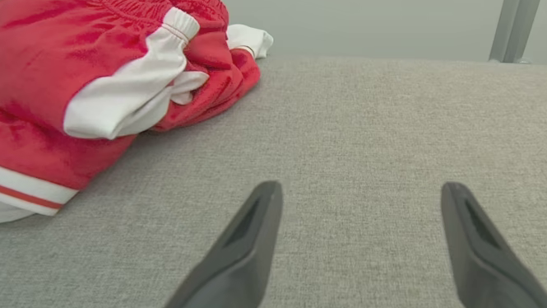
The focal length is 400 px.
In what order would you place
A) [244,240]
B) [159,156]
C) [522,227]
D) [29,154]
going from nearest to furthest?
[244,240] < [522,227] < [29,154] < [159,156]

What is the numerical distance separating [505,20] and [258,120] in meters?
0.59

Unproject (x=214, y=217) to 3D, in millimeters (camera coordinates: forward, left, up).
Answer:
(227, 31, -34)

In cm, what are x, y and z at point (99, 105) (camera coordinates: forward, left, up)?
(22.3, 8.7, 2.4)

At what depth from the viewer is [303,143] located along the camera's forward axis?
0.28m

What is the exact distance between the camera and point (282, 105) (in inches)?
12.70

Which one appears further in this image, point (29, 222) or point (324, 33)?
point (324, 33)

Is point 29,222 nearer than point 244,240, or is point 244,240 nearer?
point 244,240

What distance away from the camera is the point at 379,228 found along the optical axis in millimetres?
206

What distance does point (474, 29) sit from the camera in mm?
676

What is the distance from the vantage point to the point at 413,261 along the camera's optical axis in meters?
0.19

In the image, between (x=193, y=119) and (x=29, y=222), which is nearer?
(x=29, y=222)

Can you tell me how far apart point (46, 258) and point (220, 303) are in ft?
0.58

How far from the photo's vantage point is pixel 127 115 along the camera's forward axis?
233 mm

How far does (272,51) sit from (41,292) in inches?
23.20

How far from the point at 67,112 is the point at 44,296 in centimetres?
8.8

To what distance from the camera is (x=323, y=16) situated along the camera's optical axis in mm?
682

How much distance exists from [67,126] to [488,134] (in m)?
0.26

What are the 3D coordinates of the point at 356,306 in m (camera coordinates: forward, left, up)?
(0.173, -0.037, -0.068)

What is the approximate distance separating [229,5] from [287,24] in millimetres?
97

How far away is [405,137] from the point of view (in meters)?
0.27

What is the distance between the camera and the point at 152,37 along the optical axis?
256 mm

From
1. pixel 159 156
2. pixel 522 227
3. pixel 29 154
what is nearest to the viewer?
pixel 522 227
